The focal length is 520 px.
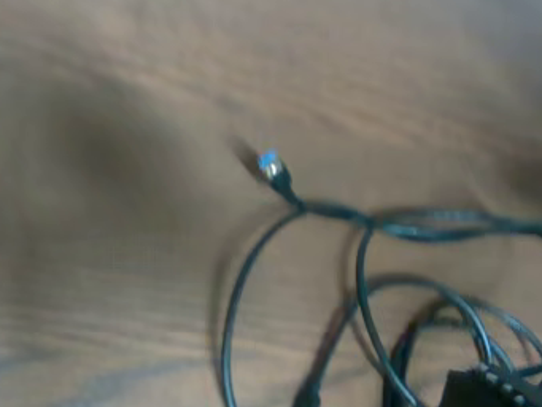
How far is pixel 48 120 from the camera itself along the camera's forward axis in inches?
13.11

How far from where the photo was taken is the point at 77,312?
0.301 m

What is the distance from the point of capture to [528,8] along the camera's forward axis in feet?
1.970

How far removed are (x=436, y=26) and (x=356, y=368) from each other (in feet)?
1.130

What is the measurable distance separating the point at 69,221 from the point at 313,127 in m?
0.206

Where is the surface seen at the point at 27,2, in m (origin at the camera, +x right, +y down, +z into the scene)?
(-0.176, -0.146, 0.356)

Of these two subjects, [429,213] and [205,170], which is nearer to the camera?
[205,170]

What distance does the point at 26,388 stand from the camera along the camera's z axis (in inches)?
10.87

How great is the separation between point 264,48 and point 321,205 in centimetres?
14.0

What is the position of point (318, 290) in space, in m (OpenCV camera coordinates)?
(0.033, 0.062, 0.375)

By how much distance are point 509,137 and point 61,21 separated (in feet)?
1.346

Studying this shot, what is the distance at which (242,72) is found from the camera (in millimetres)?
412

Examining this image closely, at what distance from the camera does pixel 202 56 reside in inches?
15.82

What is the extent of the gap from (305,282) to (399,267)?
0.083 meters

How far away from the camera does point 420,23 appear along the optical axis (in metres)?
0.520

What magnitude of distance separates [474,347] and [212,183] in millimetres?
239

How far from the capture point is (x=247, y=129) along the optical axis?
39.6cm

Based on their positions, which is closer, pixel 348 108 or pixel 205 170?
pixel 205 170

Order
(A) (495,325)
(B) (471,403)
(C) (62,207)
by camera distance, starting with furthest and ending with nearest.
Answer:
(A) (495,325), (C) (62,207), (B) (471,403)

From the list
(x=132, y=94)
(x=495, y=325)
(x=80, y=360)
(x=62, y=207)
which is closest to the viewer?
(x=80, y=360)

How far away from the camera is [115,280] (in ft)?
1.040

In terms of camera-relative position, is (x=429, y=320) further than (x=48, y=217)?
Yes

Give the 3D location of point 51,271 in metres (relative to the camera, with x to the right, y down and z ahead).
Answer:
(-0.135, 0.041, 0.302)
